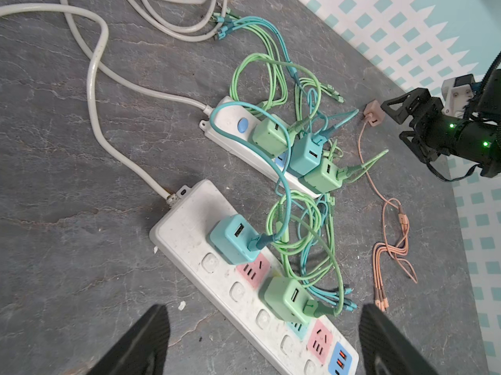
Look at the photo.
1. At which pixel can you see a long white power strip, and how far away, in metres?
(191, 205), 0.27 meters
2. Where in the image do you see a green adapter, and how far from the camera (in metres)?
(285, 299), 0.25 meters
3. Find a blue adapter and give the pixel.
(233, 239)
